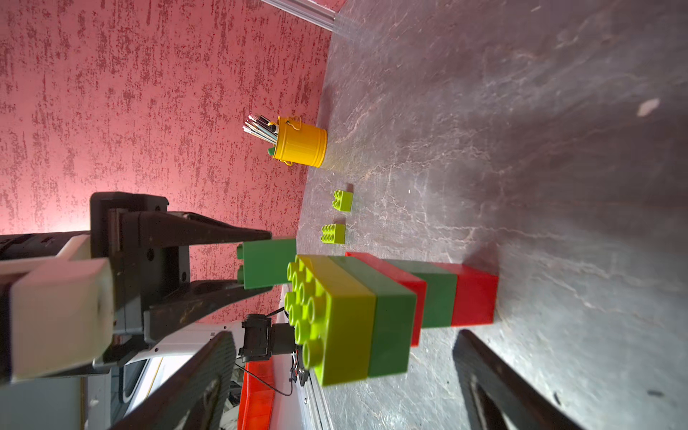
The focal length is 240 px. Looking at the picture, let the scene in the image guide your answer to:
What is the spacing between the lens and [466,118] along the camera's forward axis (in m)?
0.208

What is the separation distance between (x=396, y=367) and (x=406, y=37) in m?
0.346

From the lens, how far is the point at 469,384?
0.086 metres

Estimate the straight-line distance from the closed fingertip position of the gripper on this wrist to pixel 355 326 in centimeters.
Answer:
1.1

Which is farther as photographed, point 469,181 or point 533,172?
point 469,181

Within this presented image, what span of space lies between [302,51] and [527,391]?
2.708 ft

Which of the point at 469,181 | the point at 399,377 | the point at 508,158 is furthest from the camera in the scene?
the point at 399,377

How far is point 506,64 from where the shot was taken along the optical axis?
0.179m

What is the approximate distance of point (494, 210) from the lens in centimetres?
17.5

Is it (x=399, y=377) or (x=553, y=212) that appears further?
(x=399, y=377)

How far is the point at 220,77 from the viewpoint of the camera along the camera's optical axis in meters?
0.664

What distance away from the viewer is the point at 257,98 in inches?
27.79

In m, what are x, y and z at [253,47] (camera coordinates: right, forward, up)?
(-0.241, 0.672, 0.422)

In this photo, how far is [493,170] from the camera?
179 millimetres

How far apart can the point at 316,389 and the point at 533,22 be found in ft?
1.803

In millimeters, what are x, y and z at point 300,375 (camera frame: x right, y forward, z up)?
(-85, 520, -332)

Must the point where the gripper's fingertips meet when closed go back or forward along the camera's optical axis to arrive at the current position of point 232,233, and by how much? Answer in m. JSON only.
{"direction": "forward", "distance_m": 0.078}

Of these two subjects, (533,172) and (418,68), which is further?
(418,68)

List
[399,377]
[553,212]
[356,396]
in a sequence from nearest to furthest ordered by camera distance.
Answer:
1. [553,212]
2. [399,377]
3. [356,396]

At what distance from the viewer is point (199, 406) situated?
0.256ft

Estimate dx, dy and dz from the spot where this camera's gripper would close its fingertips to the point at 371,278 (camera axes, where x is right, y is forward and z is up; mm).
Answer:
(14, 20, 20)

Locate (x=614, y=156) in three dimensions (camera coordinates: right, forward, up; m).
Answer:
(0.137, 0.121, 0.025)

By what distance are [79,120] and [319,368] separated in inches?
33.35

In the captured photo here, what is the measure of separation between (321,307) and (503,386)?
2.39 inches

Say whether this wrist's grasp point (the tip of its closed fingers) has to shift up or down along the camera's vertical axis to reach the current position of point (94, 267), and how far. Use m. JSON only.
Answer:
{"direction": "up", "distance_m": 0.027}

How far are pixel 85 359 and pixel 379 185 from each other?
293 millimetres

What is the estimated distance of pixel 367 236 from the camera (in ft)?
1.129
